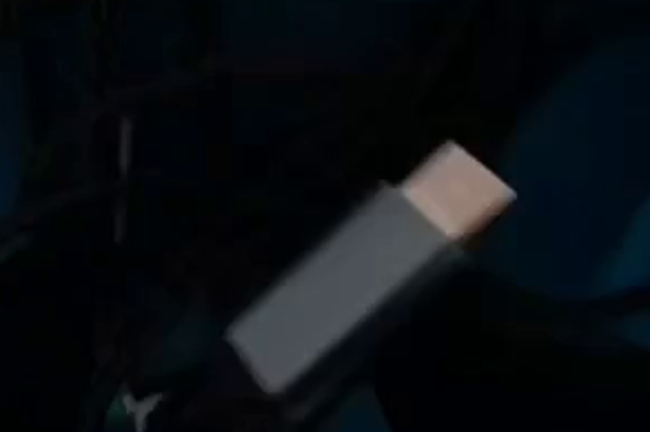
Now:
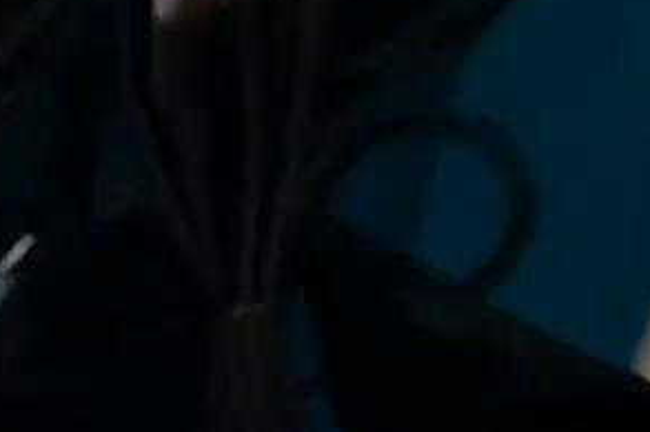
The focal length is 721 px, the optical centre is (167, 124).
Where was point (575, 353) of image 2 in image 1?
on the gripper
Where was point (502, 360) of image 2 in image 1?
on the gripper
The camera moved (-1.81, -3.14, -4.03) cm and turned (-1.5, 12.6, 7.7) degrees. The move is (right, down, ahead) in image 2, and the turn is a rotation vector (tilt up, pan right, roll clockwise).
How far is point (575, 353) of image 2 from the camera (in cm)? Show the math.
Match in image 1: it moves with the camera, so can't triangulate
Depth: about 6.4 cm
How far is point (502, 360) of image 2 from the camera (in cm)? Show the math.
Match in image 1: it moves with the camera, so can't triangulate
Depth: about 6.3 cm
